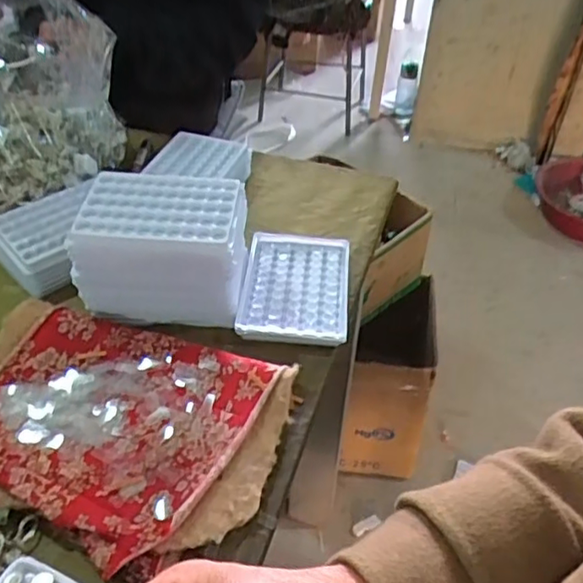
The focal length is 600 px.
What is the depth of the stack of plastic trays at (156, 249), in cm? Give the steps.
Endpoints: (65, 247), (246, 247)
Actual size: about 15.3 cm
Size in the image = 246 - 65 = 181 px
Depth = focal length * actual size / size in the image = 600 * 15.3 / 181 = 50.7 cm
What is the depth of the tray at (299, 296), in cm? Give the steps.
Endpoints: (240, 293), (348, 293)
Actual size: about 9.8 cm
Size in the image = 348 - 240 = 108 px
Depth = focal length * actual size / size in the image = 600 * 9.8 / 108 = 54.4 cm
